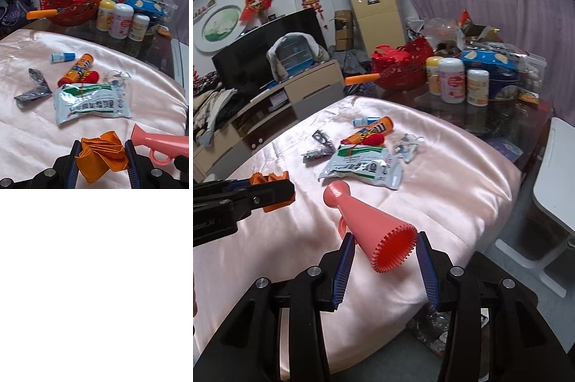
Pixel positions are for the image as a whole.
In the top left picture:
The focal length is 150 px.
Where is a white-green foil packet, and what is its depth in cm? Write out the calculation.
Location: (91, 102)
Edge pixels: (54, 106), (125, 97)
Span in the image = √((125 - 54)² + (106 - 97)²) = 72 px
Actual span ≈ 11.9 cm
Distance from the camera = focal length · actual span / span in the image = 150 · 11.9 / 72 = 24.8 cm
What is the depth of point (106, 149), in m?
0.10
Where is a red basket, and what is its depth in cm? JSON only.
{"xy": [74, 11], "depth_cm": 35.7}
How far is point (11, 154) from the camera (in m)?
0.18
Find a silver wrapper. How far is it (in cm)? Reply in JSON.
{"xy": [32, 93], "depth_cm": 23.0}
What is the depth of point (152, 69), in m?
0.31
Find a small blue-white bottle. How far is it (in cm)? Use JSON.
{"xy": [62, 57], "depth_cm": 30.2}
